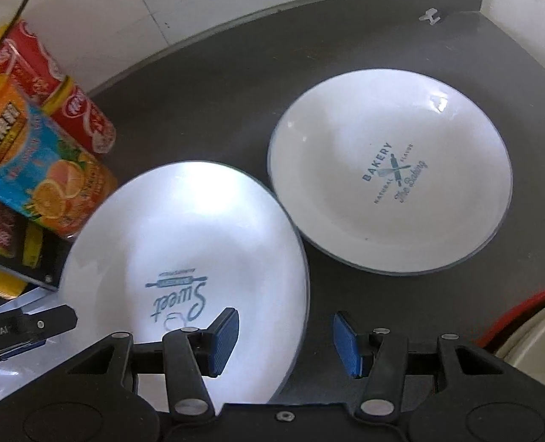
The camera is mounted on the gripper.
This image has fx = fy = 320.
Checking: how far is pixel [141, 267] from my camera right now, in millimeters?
241 millimeters
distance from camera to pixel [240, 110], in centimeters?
29 centimeters
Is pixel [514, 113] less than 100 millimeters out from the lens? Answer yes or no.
No
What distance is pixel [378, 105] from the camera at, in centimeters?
24 centimeters
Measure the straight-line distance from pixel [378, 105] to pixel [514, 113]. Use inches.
6 inches
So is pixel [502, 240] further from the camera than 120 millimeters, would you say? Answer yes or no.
Yes
